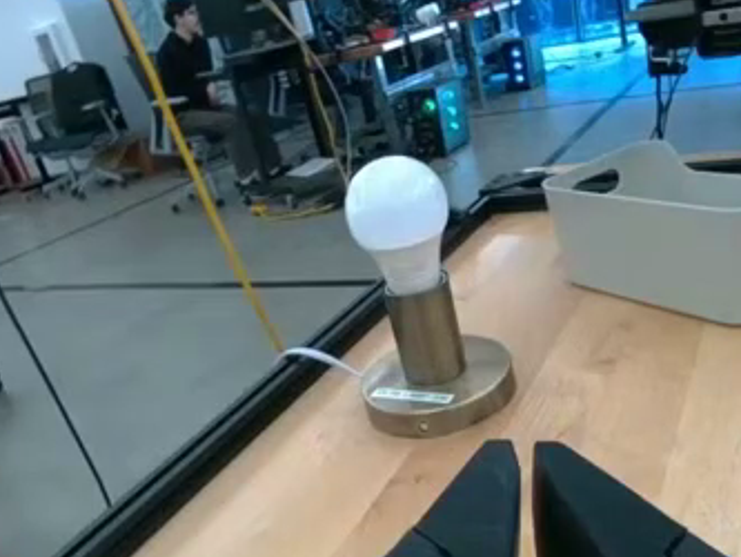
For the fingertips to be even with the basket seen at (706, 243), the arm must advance 14 inches.
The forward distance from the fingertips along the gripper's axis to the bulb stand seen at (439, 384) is 12 inches.
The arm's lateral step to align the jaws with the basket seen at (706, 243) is 6 inches to the right.
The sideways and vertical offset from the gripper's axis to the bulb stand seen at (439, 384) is 1 inch to the left and 5 inches down.
